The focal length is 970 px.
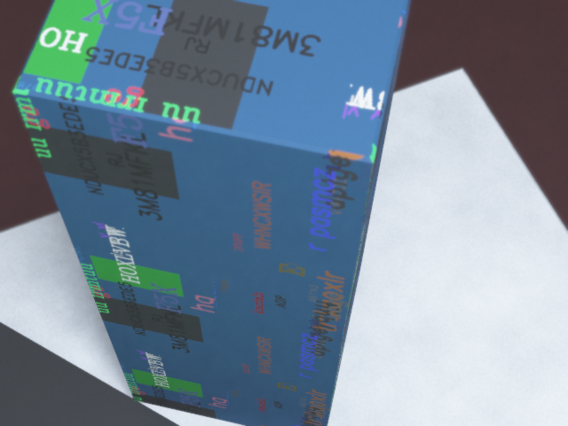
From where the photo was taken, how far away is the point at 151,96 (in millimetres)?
193

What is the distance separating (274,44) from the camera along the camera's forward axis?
0.20 metres

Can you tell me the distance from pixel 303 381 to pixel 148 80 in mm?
140

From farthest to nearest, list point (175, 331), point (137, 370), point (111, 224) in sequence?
point (137, 370) → point (175, 331) → point (111, 224)

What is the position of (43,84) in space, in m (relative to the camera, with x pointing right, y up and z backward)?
(-0.048, 0.026, -0.194)

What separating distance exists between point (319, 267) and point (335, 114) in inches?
2.04

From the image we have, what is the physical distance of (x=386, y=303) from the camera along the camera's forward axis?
15.36 inches

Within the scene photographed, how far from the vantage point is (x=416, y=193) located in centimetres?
41.5

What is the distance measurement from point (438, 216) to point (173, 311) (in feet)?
0.55

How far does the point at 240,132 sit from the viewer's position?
18.9 cm

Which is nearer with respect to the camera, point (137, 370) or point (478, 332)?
point (137, 370)

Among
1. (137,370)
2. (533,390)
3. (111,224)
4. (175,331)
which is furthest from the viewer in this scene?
(533,390)

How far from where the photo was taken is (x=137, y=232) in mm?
237

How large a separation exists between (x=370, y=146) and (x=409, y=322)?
0.21 meters

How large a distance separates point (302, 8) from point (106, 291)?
111 mm

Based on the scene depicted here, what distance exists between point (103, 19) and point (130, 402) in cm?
20.1

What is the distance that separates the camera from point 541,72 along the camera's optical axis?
142.1 cm

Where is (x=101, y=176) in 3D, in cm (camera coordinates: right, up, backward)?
(-4.1, 0.8, -21.6)

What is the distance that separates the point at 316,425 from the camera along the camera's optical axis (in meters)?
0.34

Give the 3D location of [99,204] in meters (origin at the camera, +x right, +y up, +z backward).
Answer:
(-0.043, 0.002, -0.229)

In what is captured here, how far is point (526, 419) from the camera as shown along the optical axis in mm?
368

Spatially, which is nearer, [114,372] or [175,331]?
[175,331]

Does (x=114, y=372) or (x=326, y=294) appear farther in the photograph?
(x=114, y=372)
